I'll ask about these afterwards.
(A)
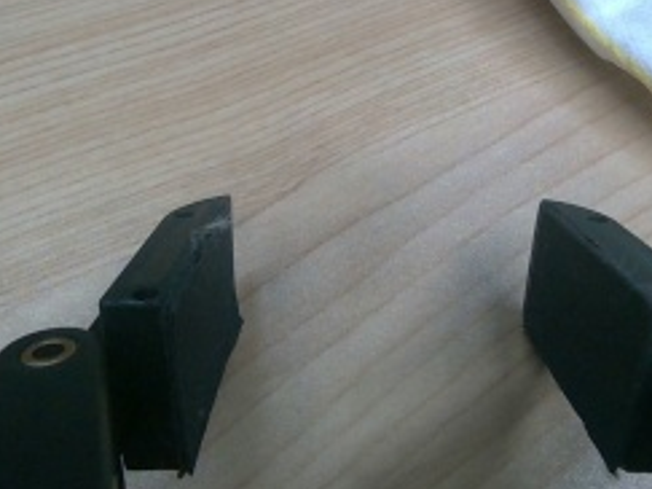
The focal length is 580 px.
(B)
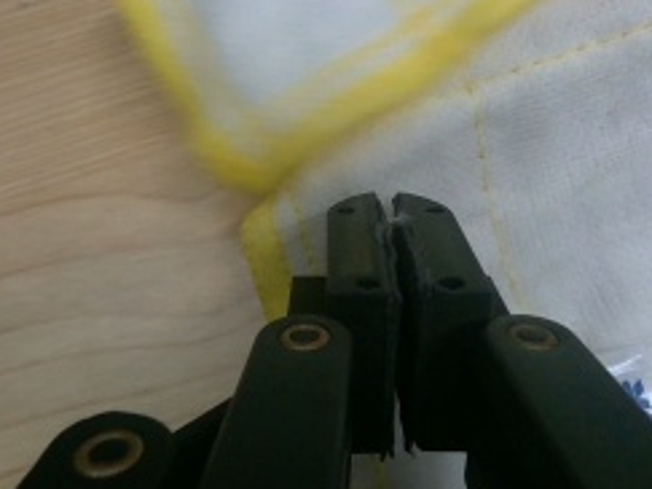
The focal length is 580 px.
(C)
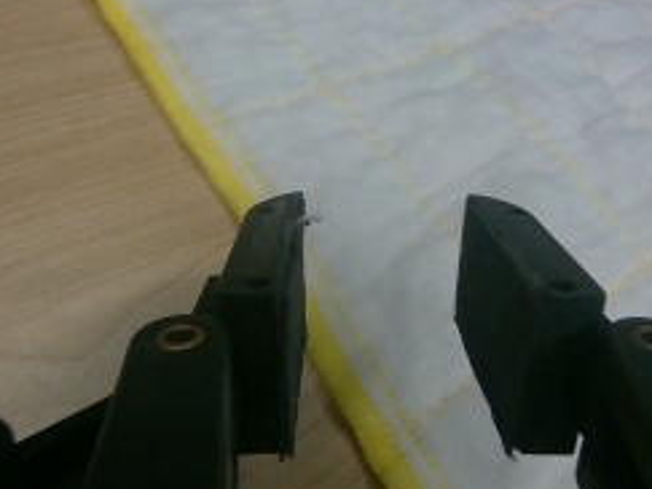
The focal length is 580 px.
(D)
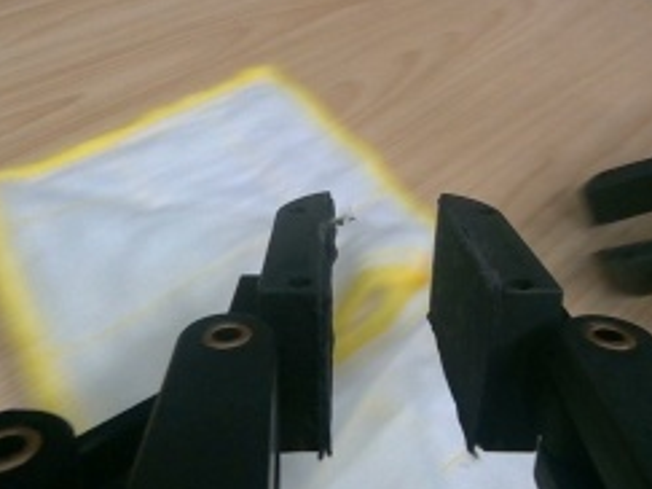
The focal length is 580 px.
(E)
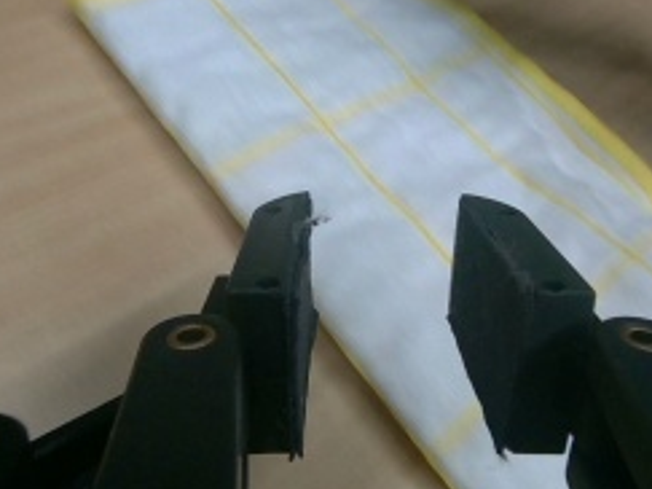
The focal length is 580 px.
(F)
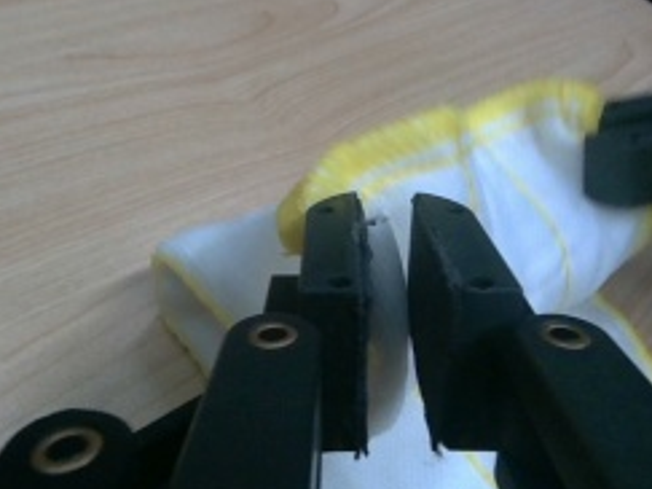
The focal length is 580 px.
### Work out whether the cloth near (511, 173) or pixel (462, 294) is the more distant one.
the cloth near (511, 173)

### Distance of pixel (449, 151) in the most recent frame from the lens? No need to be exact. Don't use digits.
fifteen centimetres

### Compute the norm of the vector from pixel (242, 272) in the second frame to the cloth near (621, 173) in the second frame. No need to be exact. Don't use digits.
seven centimetres

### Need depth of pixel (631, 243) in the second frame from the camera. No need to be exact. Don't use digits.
ten centimetres

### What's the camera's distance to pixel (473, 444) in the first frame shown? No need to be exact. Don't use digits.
ten centimetres

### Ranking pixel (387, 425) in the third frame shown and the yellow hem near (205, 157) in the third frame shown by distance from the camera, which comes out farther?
the yellow hem near (205, 157) in the third frame shown

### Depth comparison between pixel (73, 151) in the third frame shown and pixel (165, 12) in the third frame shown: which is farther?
pixel (165, 12) in the third frame shown

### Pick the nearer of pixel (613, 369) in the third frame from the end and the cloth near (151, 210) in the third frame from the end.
pixel (613, 369) in the third frame from the end

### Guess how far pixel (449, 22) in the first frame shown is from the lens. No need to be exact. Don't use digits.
fourteen centimetres

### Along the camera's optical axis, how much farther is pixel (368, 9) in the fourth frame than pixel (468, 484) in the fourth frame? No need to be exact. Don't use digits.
fifteen centimetres

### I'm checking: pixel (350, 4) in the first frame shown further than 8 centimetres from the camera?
yes

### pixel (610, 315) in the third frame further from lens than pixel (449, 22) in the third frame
no

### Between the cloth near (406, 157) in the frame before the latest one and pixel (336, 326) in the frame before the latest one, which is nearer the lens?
pixel (336, 326) in the frame before the latest one

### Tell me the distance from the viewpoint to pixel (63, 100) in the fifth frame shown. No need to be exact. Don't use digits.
eighteen centimetres

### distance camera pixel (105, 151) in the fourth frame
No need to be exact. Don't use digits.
twenty-four centimetres

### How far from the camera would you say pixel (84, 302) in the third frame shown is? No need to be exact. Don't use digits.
fourteen centimetres

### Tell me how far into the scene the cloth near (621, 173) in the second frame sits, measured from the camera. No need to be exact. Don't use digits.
ten centimetres

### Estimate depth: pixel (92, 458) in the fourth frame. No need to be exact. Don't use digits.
seven centimetres

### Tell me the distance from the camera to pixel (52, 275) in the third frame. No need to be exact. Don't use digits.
fourteen centimetres

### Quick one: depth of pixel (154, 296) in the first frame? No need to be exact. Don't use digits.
seven centimetres

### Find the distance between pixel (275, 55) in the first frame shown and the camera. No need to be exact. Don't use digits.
fourteen centimetres

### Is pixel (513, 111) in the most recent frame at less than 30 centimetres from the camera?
yes

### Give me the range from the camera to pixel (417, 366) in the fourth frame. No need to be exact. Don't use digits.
twenty-one centimetres

